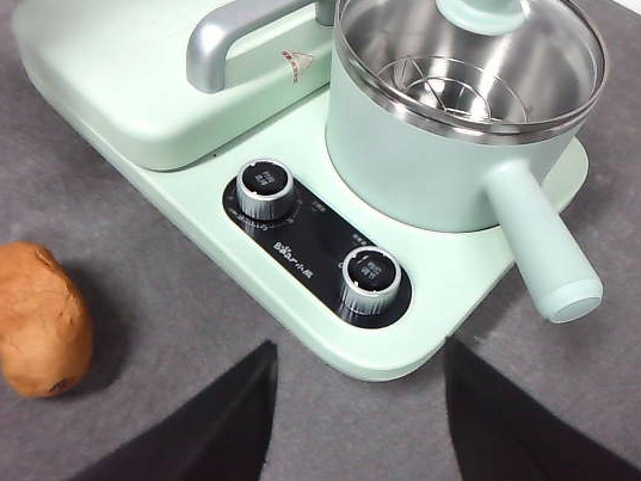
### Would pulling the lid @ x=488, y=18 to the right bring it closer to the centre of the photo?
[A] no
[B] yes
[A]

### In standard image coordinates, is the x value of the lid greater than half the image width?
[A] no
[B] yes
[B]

### Which of the lid or the potato sits with a smaller gap to the image's lower border?
[A] the potato
[B] the lid
[A]

### Scanning the image from left to right, would you reach the potato after or before the gripper?
[A] before
[B] after
[A]

### To blur out the potato for privacy, which half of the image can stay sharp, left or right?
[A] left
[B] right
[B]

